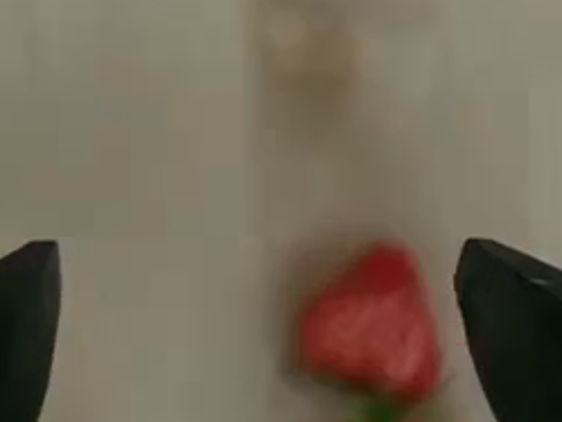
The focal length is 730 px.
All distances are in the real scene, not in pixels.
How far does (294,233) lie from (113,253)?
44 millimetres

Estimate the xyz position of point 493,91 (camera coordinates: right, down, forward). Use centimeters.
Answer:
(5.1, -3.0, 18.6)

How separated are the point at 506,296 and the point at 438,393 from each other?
0.109m

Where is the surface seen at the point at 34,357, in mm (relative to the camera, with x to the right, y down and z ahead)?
(-32, 19, 94)

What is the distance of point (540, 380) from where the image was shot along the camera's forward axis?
0.280 ft

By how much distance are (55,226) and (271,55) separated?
6.4 centimetres

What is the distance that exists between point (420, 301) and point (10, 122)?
0.104m

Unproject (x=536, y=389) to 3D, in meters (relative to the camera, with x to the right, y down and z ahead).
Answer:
(0.027, 0.019, 0.087)

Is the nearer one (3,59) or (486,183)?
(3,59)

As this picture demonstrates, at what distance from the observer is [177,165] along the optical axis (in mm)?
170

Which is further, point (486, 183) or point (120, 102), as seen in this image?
point (486, 183)

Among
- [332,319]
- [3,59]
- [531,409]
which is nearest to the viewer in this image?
[531,409]

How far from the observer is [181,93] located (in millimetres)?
166

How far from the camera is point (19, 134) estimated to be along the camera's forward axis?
0.158 meters

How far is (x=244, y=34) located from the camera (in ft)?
0.545

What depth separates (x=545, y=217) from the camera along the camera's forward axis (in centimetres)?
19.8

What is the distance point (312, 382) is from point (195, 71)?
8.4 centimetres

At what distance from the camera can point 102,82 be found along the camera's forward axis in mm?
160

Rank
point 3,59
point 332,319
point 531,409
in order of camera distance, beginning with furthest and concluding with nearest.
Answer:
point 332,319 > point 3,59 > point 531,409

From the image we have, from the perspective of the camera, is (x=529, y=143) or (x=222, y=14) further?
(x=529, y=143)

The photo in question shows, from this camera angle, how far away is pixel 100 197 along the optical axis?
167mm

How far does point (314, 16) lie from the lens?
6.68 inches
